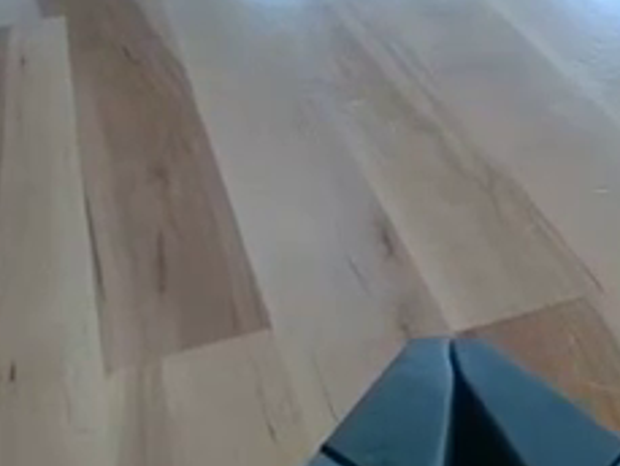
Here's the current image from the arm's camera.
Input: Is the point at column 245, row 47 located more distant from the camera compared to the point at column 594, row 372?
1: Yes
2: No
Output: 1
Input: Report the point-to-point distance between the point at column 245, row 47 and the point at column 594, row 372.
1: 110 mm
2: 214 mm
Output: 2
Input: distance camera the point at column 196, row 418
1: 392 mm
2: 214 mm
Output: 2
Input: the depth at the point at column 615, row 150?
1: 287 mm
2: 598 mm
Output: 1
